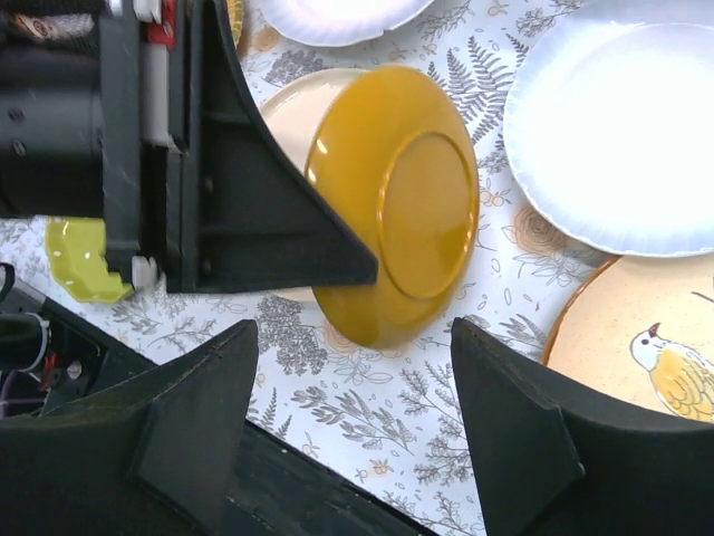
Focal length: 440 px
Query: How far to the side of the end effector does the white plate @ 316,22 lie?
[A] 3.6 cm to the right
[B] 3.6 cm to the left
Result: [B] 3.6 cm to the left
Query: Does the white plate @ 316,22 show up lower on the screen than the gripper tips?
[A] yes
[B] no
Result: [B] no
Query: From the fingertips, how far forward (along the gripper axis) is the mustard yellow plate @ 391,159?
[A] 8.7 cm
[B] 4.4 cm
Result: [A] 8.7 cm
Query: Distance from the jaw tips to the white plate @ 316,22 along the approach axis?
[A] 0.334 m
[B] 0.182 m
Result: [A] 0.334 m
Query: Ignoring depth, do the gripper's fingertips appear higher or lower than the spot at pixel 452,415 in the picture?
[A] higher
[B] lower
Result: [A] higher
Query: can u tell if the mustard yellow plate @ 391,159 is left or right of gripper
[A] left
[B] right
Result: [B] right
